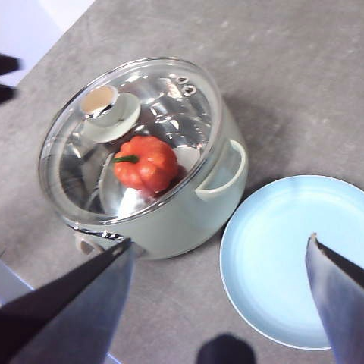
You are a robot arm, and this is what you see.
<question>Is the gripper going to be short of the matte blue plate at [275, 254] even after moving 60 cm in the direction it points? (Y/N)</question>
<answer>N</answer>
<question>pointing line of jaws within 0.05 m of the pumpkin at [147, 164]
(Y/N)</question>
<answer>N</answer>
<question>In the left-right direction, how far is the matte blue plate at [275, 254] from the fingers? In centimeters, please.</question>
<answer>right by 6.8 cm</answer>
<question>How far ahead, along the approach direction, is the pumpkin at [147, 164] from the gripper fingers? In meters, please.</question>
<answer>0.276 m</answer>
